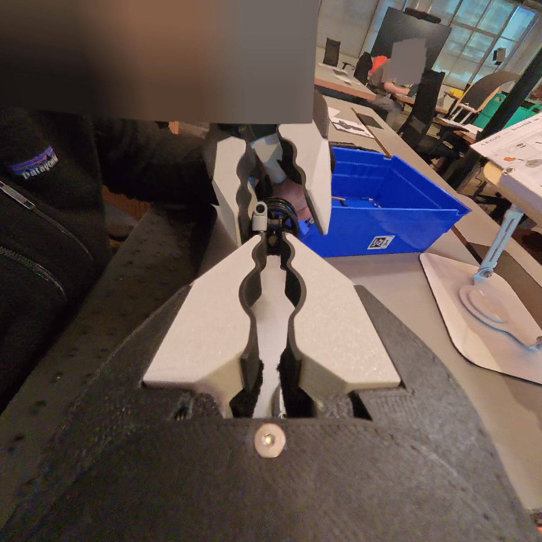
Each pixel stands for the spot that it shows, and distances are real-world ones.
Give me the direct distance from the spot at (50, 351) to the spot at (385, 332).

10.3 inches

What's the depth of the spot at (109, 259) in this frame?

11.6 inches

Between the spot at (264, 344) and the spot at (385, 332), which is further from where the shot was taken?

the spot at (264, 344)

Checking: how far is the spot at (50, 351) from my camera right now?

8.7 inches

Compute the norm of the vector from the spot at (109, 259) to the spot at (408, 218).

16.1 inches

Which of the spot at (49, 237) and the spot at (494, 259) is at the front, depth-wise?

the spot at (49, 237)

What's the z-distance of the spot at (408, 218) from the camera?

15.4 inches

How far do you reckon the spot at (49, 237) is from the spot at (264, 344)?

8.5 inches

